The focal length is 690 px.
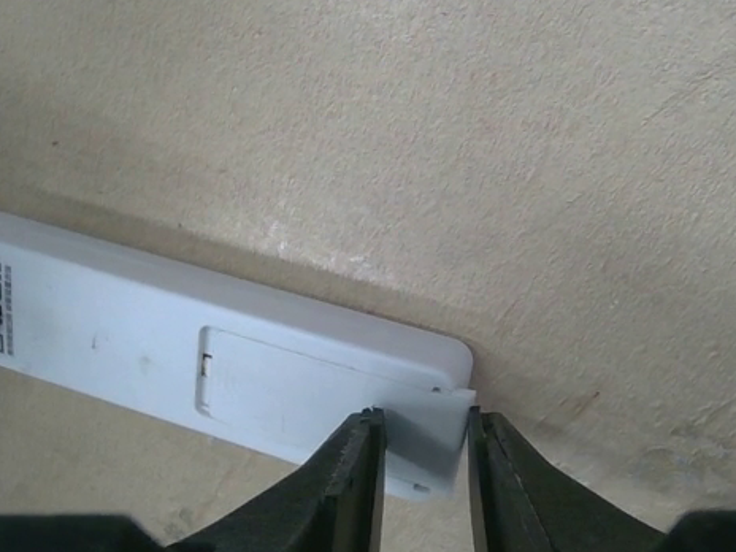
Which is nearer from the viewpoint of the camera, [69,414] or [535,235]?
[535,235]

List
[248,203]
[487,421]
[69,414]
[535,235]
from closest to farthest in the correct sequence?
[487,421], [535,235], [248,203], [69,414]

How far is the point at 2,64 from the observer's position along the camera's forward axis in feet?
0.613

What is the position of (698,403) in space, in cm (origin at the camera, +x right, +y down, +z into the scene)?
(7.5, 2.9, 14.9)

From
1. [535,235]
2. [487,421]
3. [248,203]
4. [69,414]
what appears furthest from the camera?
[69,414]

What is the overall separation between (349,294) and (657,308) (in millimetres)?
72

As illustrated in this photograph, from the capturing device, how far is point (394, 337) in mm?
157

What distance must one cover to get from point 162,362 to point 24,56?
0.284ft

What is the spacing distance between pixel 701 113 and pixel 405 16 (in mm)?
65

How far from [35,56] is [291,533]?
6.09 inches

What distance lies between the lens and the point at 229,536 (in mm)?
78

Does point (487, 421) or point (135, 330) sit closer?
point (487, 421)

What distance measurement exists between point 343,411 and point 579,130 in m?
0.080

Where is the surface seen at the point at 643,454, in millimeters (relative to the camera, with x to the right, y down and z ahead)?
(65, 42, 157)

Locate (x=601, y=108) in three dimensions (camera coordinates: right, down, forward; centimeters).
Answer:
(4.9, -3.5, 14.0)

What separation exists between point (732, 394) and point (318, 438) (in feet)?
0.309

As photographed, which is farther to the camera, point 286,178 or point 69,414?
point 69,414

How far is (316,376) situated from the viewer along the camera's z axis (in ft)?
0.512

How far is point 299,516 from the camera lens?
8.4cm

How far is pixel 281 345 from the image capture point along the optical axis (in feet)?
0.516

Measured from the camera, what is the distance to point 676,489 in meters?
0.156

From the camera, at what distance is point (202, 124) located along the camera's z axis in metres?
0.172

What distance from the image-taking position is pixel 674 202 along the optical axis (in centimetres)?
13.9
